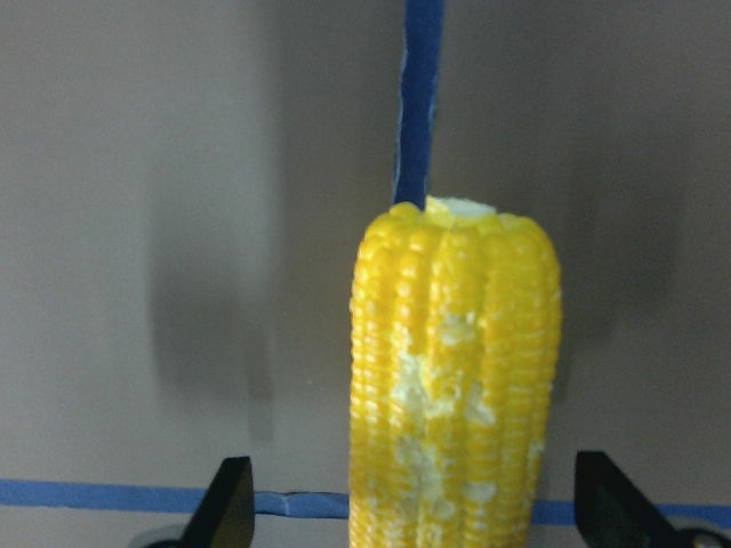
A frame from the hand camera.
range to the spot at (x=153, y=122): 141 mm
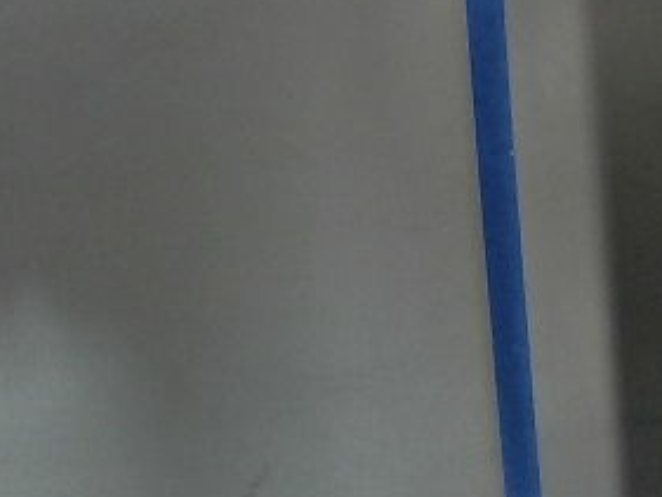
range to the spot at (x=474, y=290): 271 mm
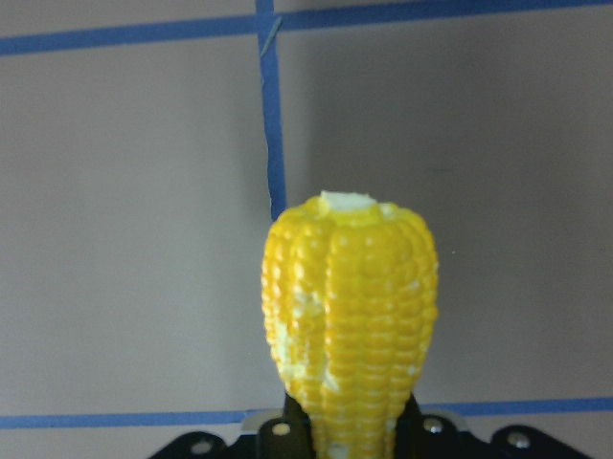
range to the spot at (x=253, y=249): 274 mm
